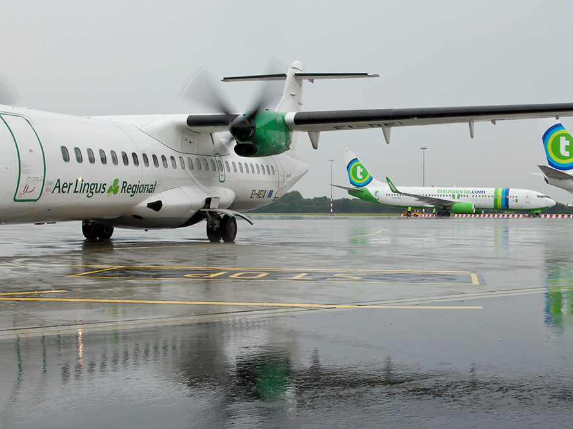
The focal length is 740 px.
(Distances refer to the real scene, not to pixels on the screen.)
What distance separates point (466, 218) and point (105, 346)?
58785 mm

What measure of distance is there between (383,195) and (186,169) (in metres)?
52.6

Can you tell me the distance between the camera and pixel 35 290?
34.9 feet

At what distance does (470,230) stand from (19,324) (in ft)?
89.5

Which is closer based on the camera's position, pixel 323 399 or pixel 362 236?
pixel 323 399

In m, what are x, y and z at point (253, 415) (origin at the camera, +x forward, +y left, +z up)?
(4.23, 0.19, -1.16)

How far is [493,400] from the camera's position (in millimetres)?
4478

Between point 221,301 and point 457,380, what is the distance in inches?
192

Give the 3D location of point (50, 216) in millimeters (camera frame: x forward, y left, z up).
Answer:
(18159, 5602, -67)

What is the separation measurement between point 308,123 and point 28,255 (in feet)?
29.0

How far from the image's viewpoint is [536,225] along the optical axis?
41.2 meters

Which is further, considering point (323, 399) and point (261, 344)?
point (261, 344)

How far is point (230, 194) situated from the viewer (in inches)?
925

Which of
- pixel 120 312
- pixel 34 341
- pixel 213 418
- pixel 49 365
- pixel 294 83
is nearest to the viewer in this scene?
pixel 213 418

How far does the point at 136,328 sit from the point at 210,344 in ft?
4.04

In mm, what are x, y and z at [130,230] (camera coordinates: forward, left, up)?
(33827, 6930, -757)

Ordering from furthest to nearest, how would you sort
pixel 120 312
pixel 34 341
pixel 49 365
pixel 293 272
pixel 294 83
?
pixel 294 83 > pixel 293 272 > pixel 120 312 > pixel 34 341 > pixel 49 365

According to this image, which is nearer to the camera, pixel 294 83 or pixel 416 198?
pixel 294 83

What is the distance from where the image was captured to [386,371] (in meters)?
5.35

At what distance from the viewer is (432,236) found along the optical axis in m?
27.2

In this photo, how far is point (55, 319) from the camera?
797 cm

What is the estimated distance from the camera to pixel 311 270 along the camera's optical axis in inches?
538

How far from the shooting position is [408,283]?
11.4 meters
